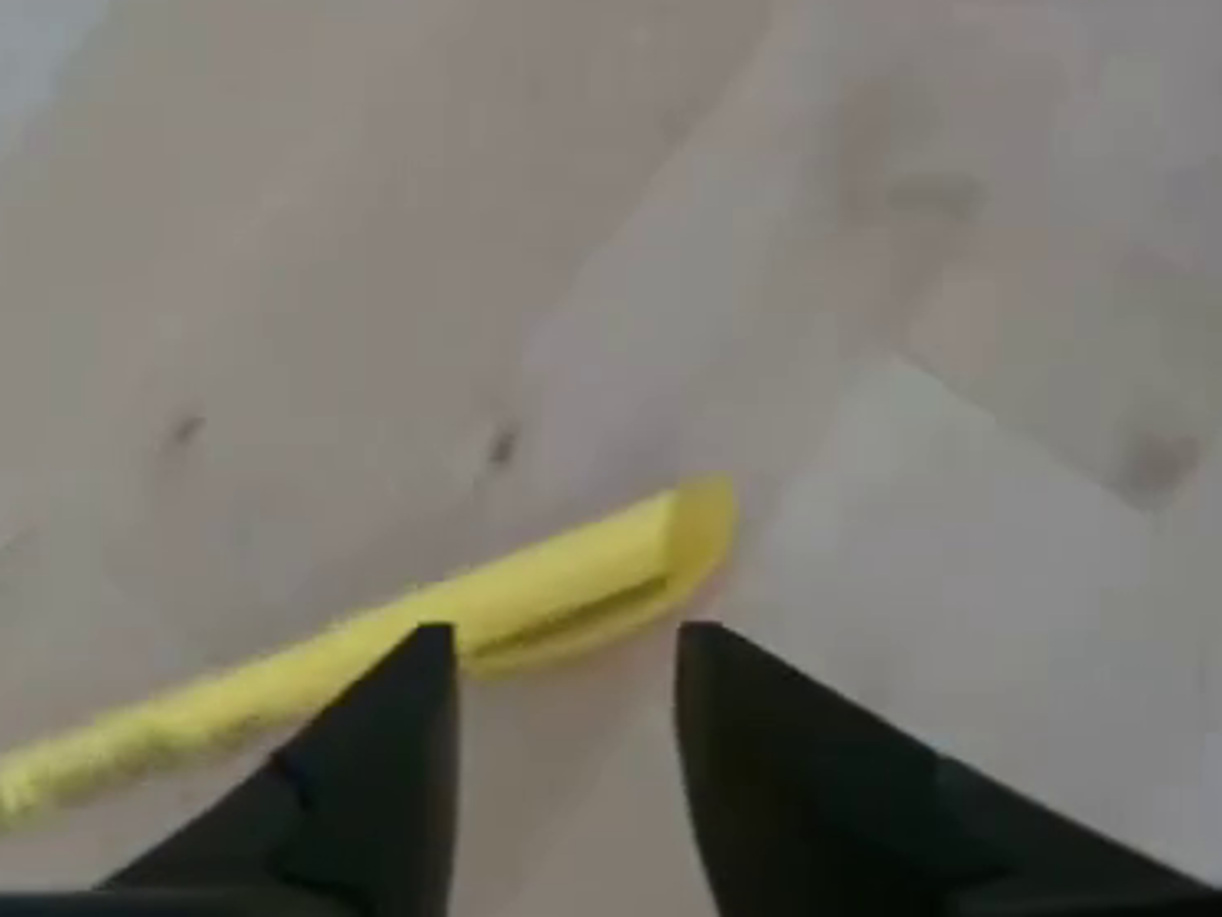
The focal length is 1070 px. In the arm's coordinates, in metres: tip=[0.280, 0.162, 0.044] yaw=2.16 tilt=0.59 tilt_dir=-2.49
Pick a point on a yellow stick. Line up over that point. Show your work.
Yellow stick: pixel (546, 603)
Spot straight below the gripper: (563, 703)
Offset right in the picture ≈ -0.002 m
Offset up in the picture ≈ 0.015 m
Picture right, in the arm's axes = (cos(yaw), sin(yaw)) = (cos(2.16), sin(2.16)) = (-0.556, 0.831)
Picture up, in the arm's axes = (-sin(yaw), cos(yaw)) = (-0.831, -0.556)
Move = offset right × picture right + offset up × picture up = -0.002 × (-0.556, 0.831) + 0.015 × (-0.831, -0.556) = (-0.011, -0.010) m
Goal = tip + move = (0.280, 0.162) + (-0.011, -0.010) = (0.269, 0.152) m
Distance to move = √((-0.011)² + (-0.010)²) = 0.015 m
Lined up before moving (within 0.02 m)? 0.015 < 0.02, so yes
